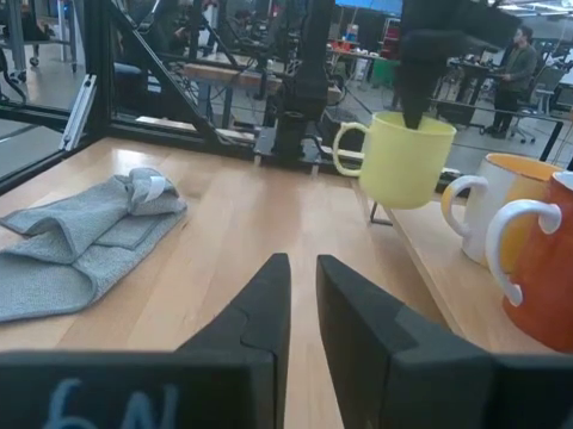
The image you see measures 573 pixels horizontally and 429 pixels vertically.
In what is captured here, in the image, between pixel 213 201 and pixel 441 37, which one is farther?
pixel 213 201

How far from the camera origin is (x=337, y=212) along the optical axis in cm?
59.2

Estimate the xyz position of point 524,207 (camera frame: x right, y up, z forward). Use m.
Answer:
(0.169, 0.005, 0.287)

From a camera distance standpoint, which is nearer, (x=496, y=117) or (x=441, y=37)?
(x=441, y=37)

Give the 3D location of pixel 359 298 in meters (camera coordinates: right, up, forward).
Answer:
(0.014, -0.017, 0.078)

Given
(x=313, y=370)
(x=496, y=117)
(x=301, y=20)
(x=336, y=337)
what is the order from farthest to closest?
1. (x=496, y=117)
2. (x=301, y=20)
3. (x=313, y=370)
4. (x=336, y=337)

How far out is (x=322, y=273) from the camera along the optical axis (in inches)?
3.73

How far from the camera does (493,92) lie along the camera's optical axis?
3.51 m

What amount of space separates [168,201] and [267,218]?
0.456 feet

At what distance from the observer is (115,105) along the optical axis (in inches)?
26.91

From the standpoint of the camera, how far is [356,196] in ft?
2.21

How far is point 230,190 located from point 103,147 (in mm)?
255

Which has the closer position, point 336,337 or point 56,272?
point 336,337

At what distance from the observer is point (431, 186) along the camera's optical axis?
1.458ft

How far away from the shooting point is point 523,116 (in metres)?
3.52

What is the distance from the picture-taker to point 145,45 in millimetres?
644

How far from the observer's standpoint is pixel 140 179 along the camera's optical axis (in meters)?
0.42

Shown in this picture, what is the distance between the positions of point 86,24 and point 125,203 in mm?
385

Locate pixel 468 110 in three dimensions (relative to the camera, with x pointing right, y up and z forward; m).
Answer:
(1.632, 0.940, 3.597)

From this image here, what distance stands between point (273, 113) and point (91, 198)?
1.230ft

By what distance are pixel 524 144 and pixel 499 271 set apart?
3763 mm

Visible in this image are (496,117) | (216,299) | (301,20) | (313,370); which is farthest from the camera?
(496,117)

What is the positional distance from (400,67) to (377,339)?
40.5 cm
